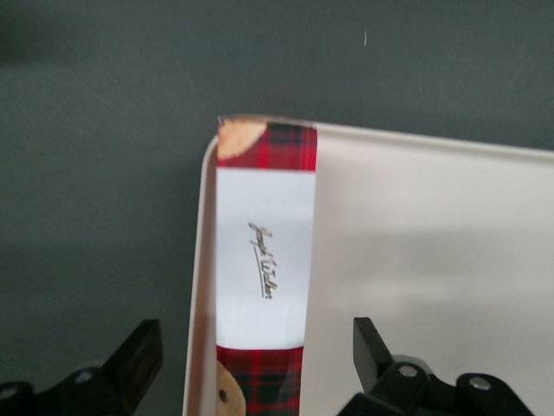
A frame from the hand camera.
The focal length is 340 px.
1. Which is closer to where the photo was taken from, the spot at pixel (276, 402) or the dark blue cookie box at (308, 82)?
Not in this picture
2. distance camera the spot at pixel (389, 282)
Roughly 22.1 centimetres
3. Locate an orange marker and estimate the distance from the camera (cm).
No orange marker in view
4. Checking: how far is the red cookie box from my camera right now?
Roughly 14.0 centimetres
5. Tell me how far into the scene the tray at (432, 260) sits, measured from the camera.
Roughly 22.2 centimetres
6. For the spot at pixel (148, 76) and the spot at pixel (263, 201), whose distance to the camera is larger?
The spot at pixel (148, 76)
